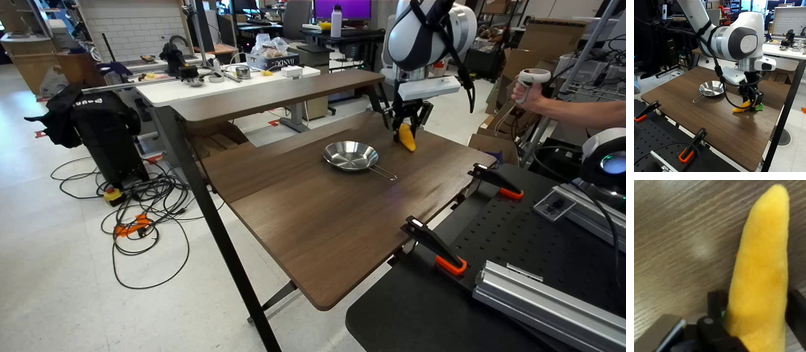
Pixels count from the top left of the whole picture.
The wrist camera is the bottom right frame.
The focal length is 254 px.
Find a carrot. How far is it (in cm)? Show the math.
Pixel: (762, 264)
Endpoints: (733, 272), (788, 274)
Span in the image = √((788 - 733)² + (274 - 272)²) = 55 px
Actual span ≈ 3.3 cm
Depth = focal length · actual span / span in the image = 254 · 3.3 / 55 = 15.2 cm
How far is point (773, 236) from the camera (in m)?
0.148
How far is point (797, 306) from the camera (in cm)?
14.7
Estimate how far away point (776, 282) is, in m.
0.151
